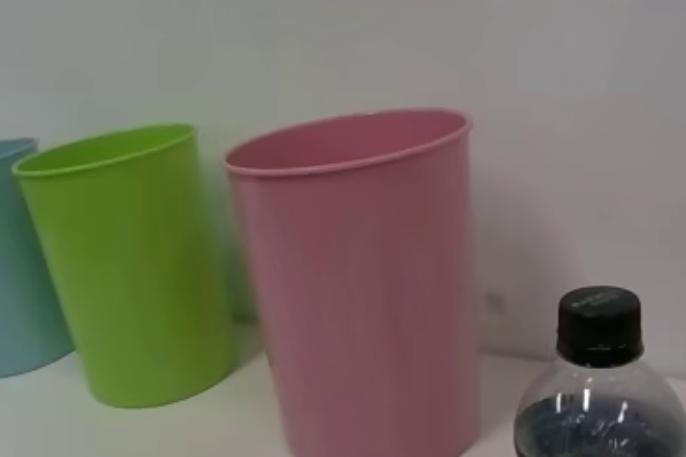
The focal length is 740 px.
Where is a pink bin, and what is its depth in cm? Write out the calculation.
Position in the image: (359, 298)
Edge pixels: (255, 300), (475, 292)
Span in the image = sqrt((475 - 255)^2 + (300 - 292)^2) = 220 px
Actual span ≈ 14.4 cm
Distance from the camera = focal length * actual span / span in the image = 740 * 14.4 / 220 = 48.4 cm
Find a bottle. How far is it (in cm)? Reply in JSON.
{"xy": [602, 454], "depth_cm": 29.0}
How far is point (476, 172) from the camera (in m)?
0.571
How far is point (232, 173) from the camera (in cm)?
45.7
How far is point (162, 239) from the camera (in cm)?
60.2
